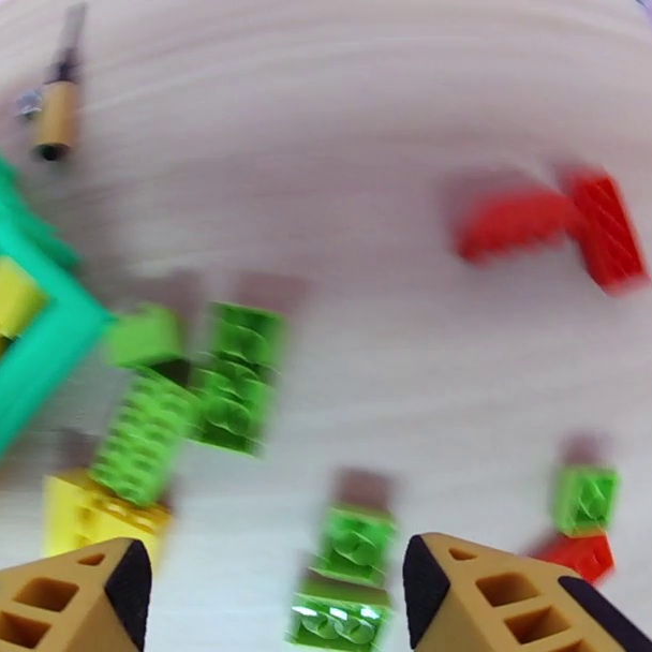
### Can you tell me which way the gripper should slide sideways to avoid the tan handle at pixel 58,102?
Right

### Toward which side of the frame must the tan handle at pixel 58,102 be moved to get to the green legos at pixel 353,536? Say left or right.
Right

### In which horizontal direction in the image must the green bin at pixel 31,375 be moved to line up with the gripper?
Right

